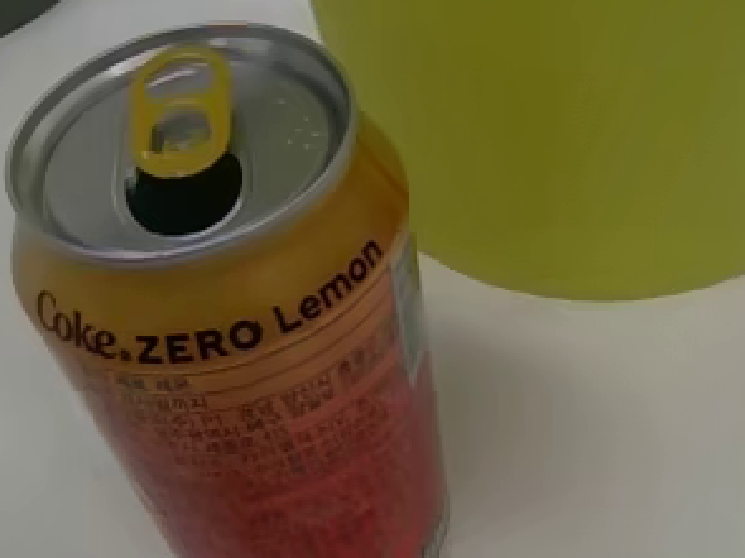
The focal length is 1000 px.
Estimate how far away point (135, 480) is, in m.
0.184
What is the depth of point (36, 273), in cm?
14.6
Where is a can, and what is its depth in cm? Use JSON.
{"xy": [226, 266], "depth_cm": 13.8}
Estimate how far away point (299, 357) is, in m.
0.147
